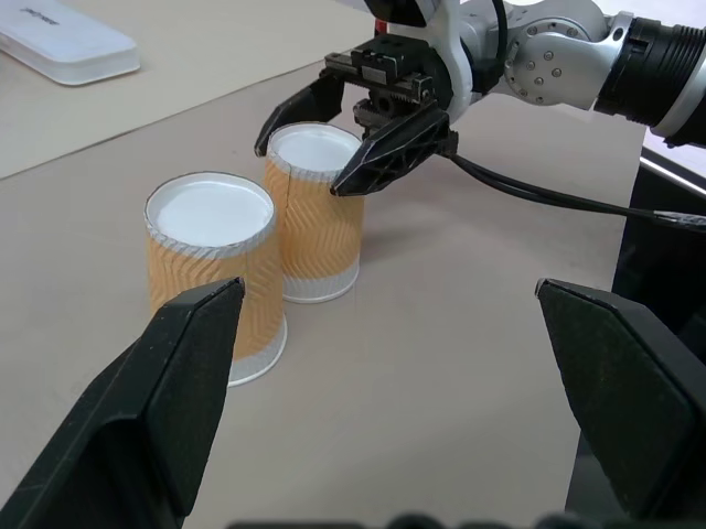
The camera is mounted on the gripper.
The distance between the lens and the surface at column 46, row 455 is 5.6 centimetres.
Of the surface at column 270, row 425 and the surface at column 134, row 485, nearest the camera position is the surface at column 134, row 485.
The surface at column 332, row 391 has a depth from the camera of 22.0 centimetres.
